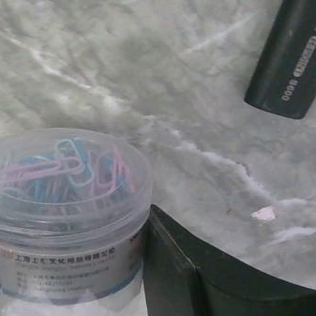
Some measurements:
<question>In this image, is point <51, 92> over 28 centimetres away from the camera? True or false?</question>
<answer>False.</answer>
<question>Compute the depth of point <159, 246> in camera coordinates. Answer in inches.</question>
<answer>4.6</answer>
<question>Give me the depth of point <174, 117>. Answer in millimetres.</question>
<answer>168</answer>
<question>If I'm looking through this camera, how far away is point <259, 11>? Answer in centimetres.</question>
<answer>15.9</answer>
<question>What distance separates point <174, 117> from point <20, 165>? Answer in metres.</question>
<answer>0.070</answer>
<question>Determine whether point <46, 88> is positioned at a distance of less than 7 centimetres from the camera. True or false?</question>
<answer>False.</answer>
